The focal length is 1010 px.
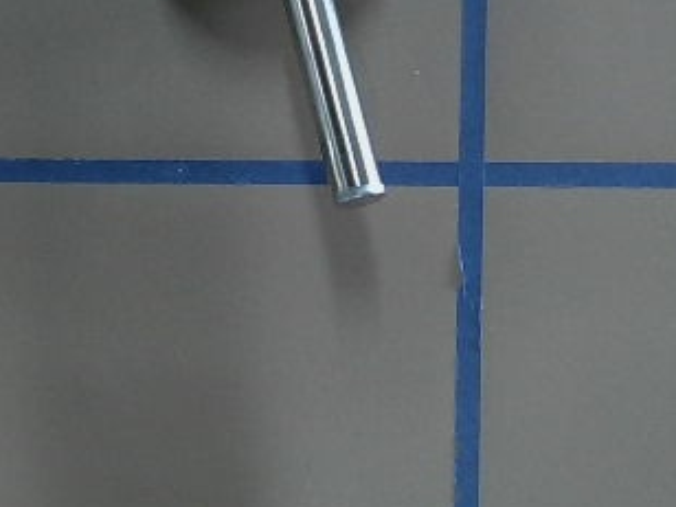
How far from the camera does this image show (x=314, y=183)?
413 mm

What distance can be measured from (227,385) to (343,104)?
12.7 centimetres

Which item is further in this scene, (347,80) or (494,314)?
(494,314)

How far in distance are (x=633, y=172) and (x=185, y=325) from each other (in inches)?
7.50

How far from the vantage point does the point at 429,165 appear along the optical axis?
413 mm

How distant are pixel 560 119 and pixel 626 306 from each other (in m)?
0.08

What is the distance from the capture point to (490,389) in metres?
0.41

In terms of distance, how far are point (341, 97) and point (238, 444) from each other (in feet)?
0.49

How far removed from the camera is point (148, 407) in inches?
16.20

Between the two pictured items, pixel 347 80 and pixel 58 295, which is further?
pixel 58 295

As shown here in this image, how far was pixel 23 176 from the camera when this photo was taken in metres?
0.41

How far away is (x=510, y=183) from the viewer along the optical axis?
16.25 inches

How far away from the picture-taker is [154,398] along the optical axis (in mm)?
412

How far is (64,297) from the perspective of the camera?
413mm

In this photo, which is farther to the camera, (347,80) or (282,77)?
(282,77)

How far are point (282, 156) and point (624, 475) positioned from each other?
0.613 feet

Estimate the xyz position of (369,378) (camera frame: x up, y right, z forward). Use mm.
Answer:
(-51, 13, 411)

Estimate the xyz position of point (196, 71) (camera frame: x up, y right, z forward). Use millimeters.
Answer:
(75, -58, 414)

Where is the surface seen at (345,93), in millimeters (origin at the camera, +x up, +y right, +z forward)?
(57, 3, 362)

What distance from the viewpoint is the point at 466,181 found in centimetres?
41.3

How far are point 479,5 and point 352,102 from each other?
0.09 m
